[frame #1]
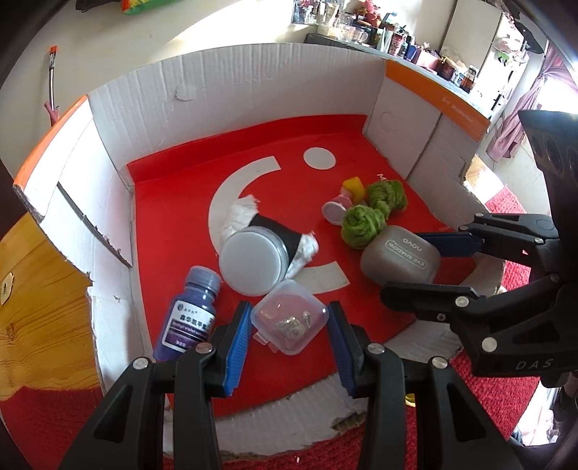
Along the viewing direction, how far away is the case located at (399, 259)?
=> The case located at (399, 259) lies at roughly 12.3 cm from the camera.
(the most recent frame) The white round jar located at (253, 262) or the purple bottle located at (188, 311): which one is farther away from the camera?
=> Seen from the camera, of the white round jar located at (253, 262) and the purple bottle located at (188, 311) the further one is the white round jar.
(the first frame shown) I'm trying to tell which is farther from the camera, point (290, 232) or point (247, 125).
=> Between point (290, 232) and point (247, 125), the one lying at greater depth is point (247, 125).
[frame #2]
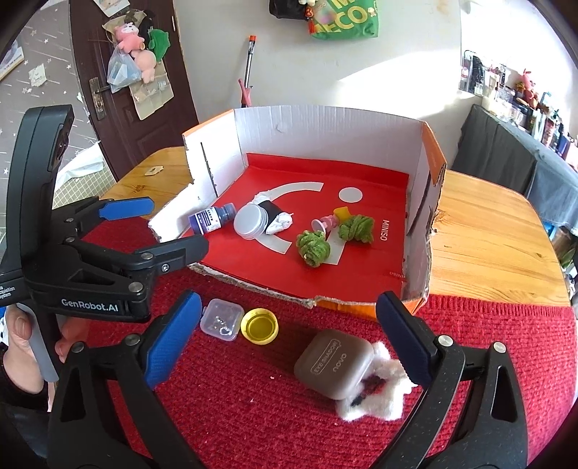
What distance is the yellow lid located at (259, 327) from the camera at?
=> Seen from the camera, the yellow lid located at (259, 327) lies at a depth of 17.8 cm.
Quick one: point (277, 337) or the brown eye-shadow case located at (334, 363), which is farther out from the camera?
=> Comparing the brown eye-shadow case located at (334, 363) with point (277, 337), the object at greater depth is point (277, 337).
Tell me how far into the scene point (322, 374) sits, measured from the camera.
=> Looking through the camera, point (322, 374) is about 12.6 cm away.
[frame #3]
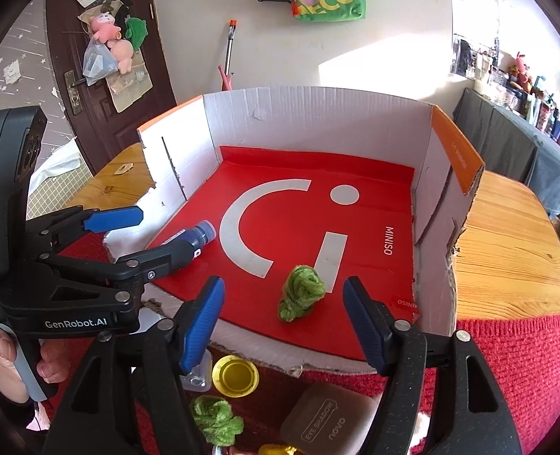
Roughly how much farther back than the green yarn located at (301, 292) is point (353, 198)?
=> Seen from the camera, point (353, 198) lies further off than the green yarn located at (301, 292) by about 10.1 cm.
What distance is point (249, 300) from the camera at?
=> The image puts point (249, 300) at a depth of 16.7 cm.
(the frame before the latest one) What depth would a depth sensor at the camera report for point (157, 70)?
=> The estimated depth of point (157, 70) from the camera is 96.8 cm.
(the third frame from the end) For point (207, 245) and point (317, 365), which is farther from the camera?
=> Ranking point (207, 245) and point (317, 365) by depth, the farther comes out as point (207, 245).
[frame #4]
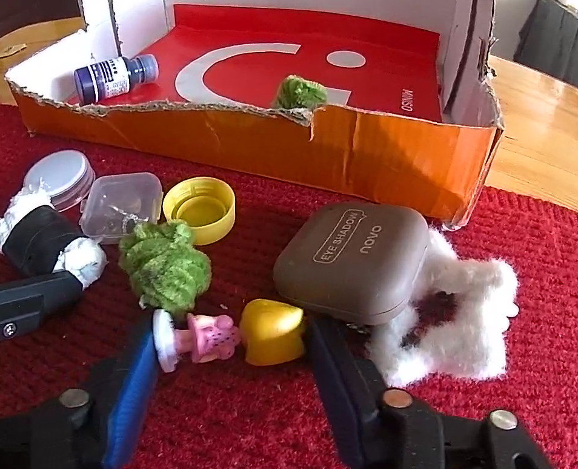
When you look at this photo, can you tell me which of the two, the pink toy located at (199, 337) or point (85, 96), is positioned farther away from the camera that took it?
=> Between the pink toy located at (199, 337) and point (85, 96), the more distant from the lens is point (85, 96).
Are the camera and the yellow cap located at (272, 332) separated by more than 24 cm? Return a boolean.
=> false
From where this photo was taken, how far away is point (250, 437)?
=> As far as I can tell, point (250, 437) is 10.4 cm from the camera.
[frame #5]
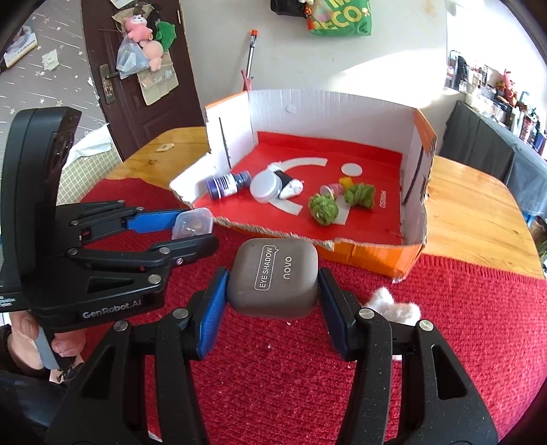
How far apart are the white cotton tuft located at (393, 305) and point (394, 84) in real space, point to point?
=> In the real scene, the white cotton tuft located at (393, 305) and point (394, 84) are separated by 126.0 cm, point to point.
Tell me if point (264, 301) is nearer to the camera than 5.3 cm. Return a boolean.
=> false
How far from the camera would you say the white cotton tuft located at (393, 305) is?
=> Relative to the camera, the white cotton tuft located at (393, 305) sits at a depth of 14.0 cm.
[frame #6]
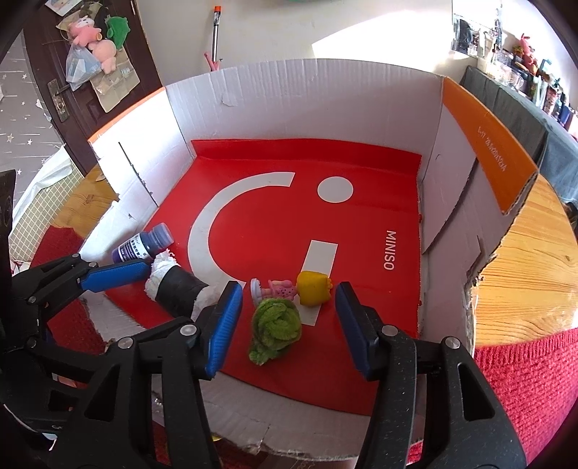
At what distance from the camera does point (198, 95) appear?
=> Relative to the camera, point (198, 95) sits at a depth of 19.3 cm.
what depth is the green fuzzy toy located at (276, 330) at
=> Seen from the camera, the green fuzzy toy located at (276, 330) lies at a depth of 10.3 cm.
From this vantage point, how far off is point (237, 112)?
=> The distance between the lens and point (237, 112) is 20.4 cm.
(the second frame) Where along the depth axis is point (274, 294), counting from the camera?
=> Point (274, 294) appears at a camera distance of 14.4 cm.
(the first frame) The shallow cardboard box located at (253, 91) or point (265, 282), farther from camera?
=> Between the shallow cardboard box located at (253, 91) and point (265, 282), the object deeper in the scene is the shallow cardboard box located at (253, 91).
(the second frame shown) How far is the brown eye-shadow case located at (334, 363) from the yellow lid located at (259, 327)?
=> A straight line from the brown eye-shadow case located at (334, 363) to the yellow lid located at (259, 327) would be 7.4 cm long.
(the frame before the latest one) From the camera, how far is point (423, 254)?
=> Point (423, 254) lies at roughly 18.6 cm from the camera.
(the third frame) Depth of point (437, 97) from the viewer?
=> Point (437, 97) appears at a camera distance of 80.4 cm.
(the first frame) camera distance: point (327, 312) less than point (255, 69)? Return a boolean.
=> true
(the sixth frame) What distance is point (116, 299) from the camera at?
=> The camera depth at point (116, 299) is 14.9 cm.
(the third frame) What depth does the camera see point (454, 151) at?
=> Relative to the camera, point (454, 151) sits at a depth of 11.2 cm.
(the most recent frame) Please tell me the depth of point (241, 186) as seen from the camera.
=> From the lens, point (241, 186) is about 21.8 cm away.
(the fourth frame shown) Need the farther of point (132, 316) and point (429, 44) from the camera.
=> Of the two, point (132, 316) and point (429, 44), the farther is point (429, 44).
